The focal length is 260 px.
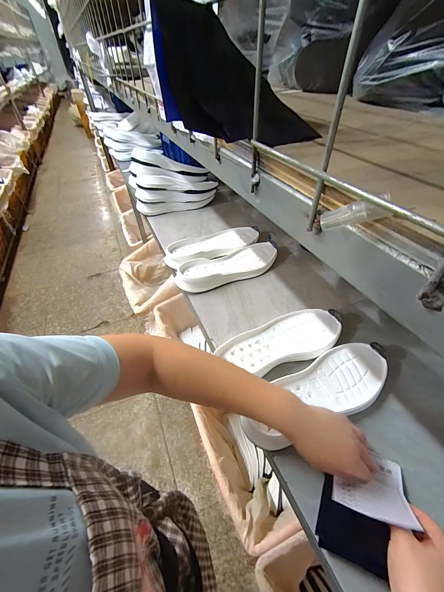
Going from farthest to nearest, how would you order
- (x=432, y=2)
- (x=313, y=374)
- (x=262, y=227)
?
1. (x=262, y=227)
2. (x=313, y=374)
3. (x=432, y=2)

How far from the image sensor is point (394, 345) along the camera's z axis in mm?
526

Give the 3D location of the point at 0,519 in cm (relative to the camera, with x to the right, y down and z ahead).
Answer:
(-13.1, 13.2, 15.2)

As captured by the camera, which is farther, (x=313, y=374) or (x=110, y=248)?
(x=110, y=248)

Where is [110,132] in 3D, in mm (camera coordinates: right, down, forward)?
(-634, -931, 1464)

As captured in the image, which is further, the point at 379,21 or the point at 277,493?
the point at 277,493

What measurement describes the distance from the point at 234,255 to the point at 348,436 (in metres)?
0.515

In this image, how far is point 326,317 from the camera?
54.1 cm

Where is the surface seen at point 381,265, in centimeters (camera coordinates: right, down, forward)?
(7.2, -1.4, 11.6)

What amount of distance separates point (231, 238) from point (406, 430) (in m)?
0.606

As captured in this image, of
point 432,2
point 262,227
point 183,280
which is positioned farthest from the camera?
point 262,227

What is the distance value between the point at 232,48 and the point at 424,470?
554 millimetres

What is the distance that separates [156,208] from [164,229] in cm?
11.1

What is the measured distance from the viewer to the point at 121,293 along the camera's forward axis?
6.859ft

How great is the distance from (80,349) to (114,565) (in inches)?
6.76

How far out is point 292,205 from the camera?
0.160m

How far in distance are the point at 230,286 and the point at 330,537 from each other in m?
0.485

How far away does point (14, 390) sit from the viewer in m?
0.194

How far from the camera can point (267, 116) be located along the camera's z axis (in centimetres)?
21.4

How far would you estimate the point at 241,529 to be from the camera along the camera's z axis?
64.9cm

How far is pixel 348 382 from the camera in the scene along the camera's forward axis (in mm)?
451

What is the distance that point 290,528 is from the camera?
2.073ft

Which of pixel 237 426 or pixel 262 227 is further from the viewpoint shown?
pixel 237 426
